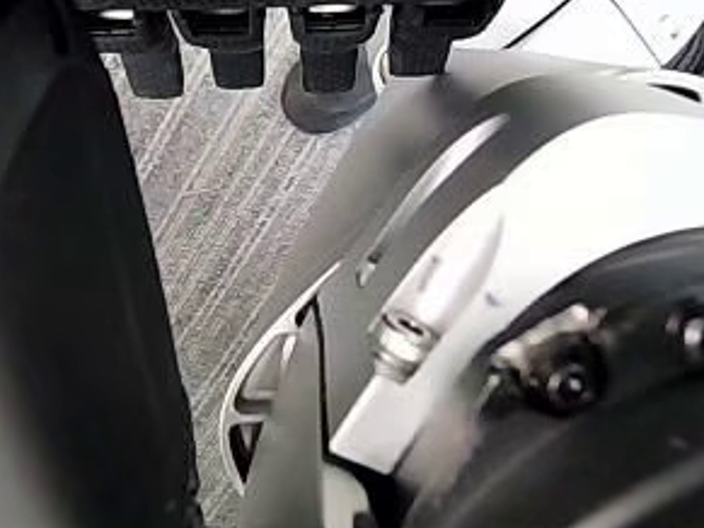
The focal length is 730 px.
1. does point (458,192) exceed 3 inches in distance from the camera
Yes
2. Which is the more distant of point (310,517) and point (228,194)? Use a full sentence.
Between point (310,517) and point (228,194), the more distant from the lens is point (228,194).
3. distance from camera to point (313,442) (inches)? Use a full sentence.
Point (313,442) lies at roughly 4.4 inches from the camera.
